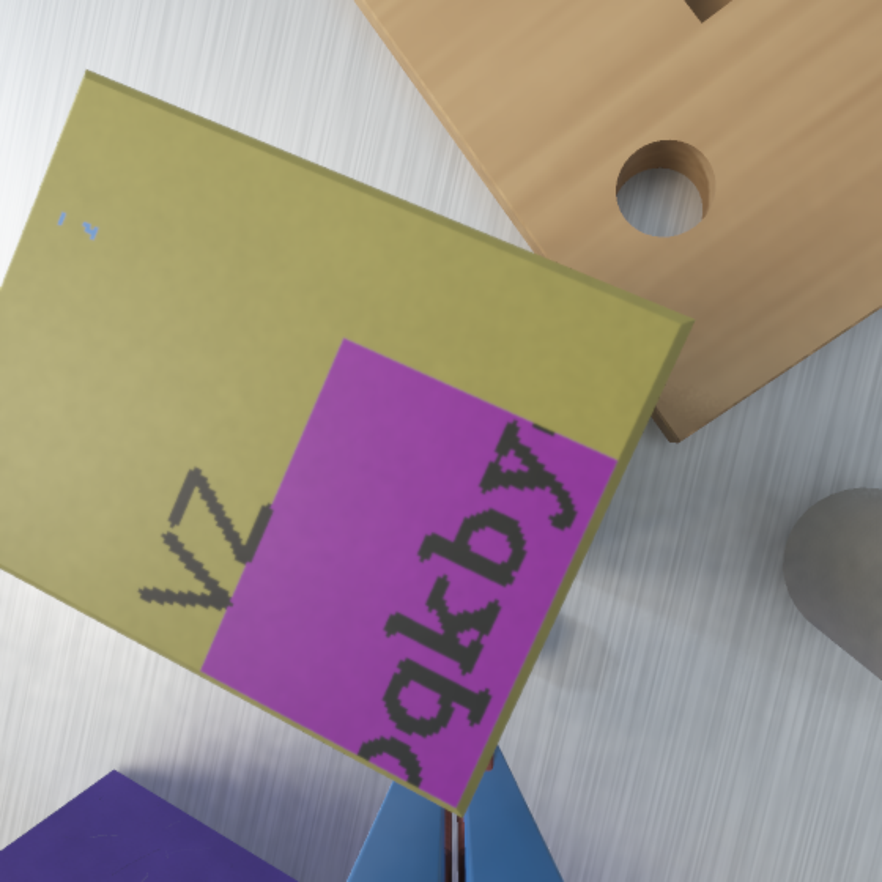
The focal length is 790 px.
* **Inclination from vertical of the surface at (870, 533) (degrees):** 0
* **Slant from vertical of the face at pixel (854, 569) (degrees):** 0
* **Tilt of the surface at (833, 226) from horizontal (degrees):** 0
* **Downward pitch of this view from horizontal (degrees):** 80
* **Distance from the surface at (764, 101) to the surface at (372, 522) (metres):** 0.132
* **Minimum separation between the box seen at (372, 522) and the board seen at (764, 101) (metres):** 0.004
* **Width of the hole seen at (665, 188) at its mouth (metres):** 0.019
